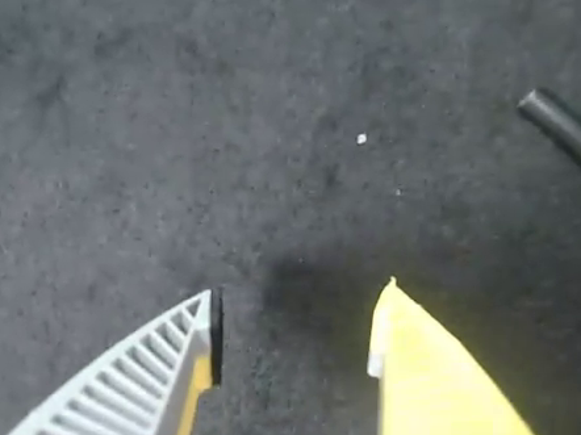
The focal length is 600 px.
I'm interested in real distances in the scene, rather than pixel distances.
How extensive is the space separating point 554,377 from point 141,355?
0.08 m

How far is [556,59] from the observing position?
0.12 metres

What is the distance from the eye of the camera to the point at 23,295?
0.480ft

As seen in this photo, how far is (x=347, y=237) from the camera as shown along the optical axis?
0.13 metres

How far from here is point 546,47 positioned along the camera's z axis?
0.12 m

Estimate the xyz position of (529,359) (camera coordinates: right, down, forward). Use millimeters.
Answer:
(48, 29, 126)

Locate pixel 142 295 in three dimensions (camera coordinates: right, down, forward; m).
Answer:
(-0.035, 0.018, 0.140)

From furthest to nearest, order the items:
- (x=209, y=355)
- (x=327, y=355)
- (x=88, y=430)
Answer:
(x=327, y=355)
(x=209, y=355)
(x=88, y=430)

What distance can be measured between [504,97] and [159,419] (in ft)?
0.29

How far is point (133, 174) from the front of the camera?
0.449ft

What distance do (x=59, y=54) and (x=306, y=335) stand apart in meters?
0.09

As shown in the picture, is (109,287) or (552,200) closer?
(552,200)

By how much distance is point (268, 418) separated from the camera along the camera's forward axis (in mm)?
138

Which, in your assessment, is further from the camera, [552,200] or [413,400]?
[552,200]

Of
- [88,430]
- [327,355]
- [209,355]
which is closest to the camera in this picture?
[88,430]

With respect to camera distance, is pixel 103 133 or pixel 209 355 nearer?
pixel 209 355

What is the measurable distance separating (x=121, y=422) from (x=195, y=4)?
87mm

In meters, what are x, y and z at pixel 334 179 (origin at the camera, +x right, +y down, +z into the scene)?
(0.009, -0.008, 0.128)

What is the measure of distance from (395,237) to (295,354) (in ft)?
0.11

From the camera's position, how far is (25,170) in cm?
14.2

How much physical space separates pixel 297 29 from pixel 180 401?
0.255ft

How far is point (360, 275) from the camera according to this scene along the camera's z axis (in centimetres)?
13.0

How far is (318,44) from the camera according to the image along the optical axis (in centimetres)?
12.5
